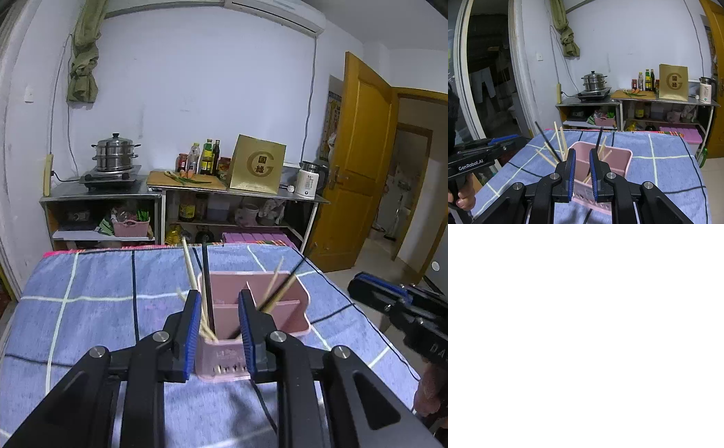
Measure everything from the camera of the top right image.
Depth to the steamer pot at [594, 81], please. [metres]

1.307 metres

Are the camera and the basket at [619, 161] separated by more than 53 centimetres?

no

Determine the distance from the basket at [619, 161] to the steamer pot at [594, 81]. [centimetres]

114.3 centimetres

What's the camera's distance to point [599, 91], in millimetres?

1242 millimetres

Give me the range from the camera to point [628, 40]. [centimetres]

125.2 centimetres

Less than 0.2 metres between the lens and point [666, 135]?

no

